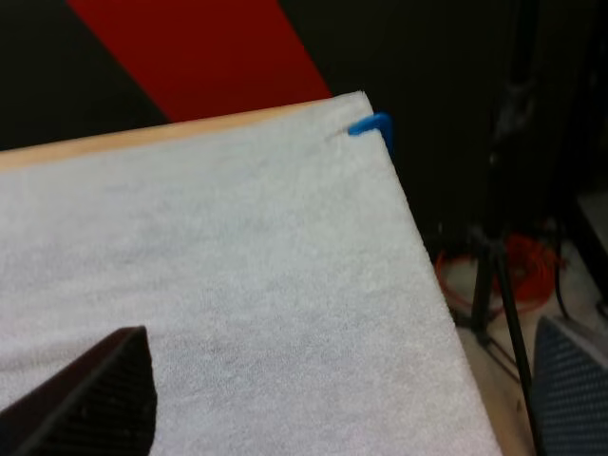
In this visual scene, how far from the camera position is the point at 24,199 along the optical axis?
670 mm

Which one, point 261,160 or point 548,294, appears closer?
point 261,160

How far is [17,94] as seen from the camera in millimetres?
1008

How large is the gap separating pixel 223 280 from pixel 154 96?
60.2 cm

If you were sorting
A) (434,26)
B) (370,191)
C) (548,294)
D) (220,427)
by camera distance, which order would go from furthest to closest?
(548,294) → (434,26) → (370,191) → (220,427)

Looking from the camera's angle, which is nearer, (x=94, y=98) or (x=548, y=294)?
(x=94, y=98)

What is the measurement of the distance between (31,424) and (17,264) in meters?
0.595

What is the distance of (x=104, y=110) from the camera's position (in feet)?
3.458

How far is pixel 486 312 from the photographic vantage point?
50.92 inches

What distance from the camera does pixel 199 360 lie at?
1.657 feet

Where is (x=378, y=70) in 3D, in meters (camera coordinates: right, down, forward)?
(0.125, -0.307, 1.072)

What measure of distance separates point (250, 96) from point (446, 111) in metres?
0.391

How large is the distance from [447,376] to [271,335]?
0.155 metres

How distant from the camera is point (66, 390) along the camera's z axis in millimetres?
80

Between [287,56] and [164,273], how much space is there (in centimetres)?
58.4

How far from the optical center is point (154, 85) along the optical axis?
1.034m

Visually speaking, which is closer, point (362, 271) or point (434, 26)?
point (362, 271)

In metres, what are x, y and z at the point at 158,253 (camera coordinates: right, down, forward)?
(-0.157, 0.017, 0.596)

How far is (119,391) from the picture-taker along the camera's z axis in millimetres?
92

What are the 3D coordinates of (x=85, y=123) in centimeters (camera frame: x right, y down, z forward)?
(-41.3, -20.7, 106.7)

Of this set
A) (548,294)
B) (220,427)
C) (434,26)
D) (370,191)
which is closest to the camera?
(220,427)

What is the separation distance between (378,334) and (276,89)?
0.684m

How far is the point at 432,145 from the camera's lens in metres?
1.215
